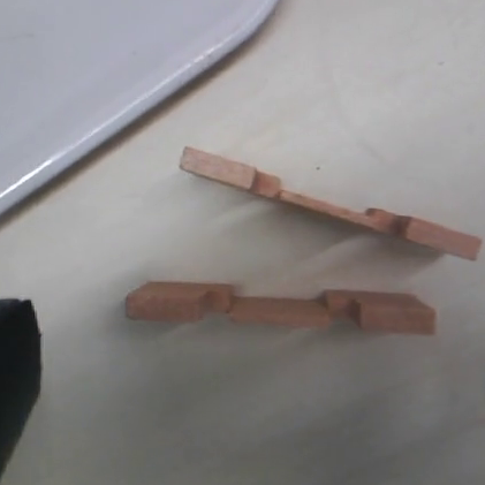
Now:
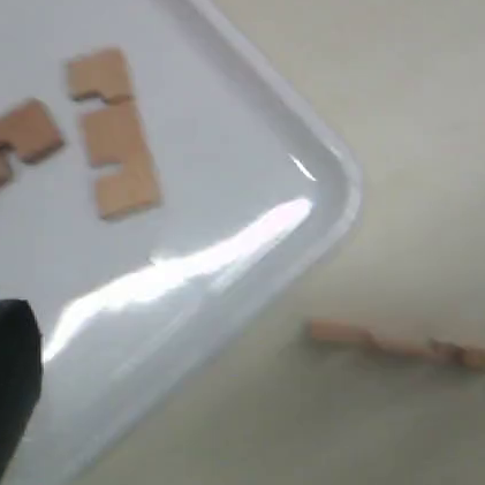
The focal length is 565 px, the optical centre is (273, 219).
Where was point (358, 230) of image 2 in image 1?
[276, 21]
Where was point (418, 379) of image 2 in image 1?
[326, 245]
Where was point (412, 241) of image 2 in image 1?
[353, 48]
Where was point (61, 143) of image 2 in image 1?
out of view
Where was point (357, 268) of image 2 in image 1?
[265, 78]
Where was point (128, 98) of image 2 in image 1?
out of view
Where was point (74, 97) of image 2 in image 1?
out of view
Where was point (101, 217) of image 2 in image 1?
out of view
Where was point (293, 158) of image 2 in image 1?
out of view
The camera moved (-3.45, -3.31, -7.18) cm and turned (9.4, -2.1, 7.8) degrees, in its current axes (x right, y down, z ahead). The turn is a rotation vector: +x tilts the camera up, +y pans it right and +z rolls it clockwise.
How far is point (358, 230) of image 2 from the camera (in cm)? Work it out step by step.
Match in image 1: (276, 21)
Lens distortion: small
With the camera's turn undone = (276, 21) rotated by (-9.4, 2.1, -7.8) degrees = (276, 120)
Disparity in y = 120 - 230 = -110 px
Pixels from centre = 120 - 219 = -99 px
Depth = (focal length * move down - pixels from centre * move ahead) / disparity = (565 * (-3.31) - (-99) * (-7.18)) / (-110) = (-1870.15 - 710.82) / (-110) = -2580.97 / (-110) = 23.5 cm
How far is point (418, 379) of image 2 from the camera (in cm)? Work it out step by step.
Match in image 1: (326, 245)
Lens distortion: small
With the camera's turn undone = (326, 245) rotated by (-9.4, 2.1, -7.8) degrees = (358, 330)
Disparity in x = 358 - 418 = -60 px
Pixels from centre = 358 - 273 = 85 px
Depth = (focal length * move right - pixels from centre * move ahead) / disparity = (565 * (-3.45) - 85 * (-7.18)) / (-60) = (-1949.25 - (-610.3)) / (-60) = -1338.95 / (-60) = 22.3 cm
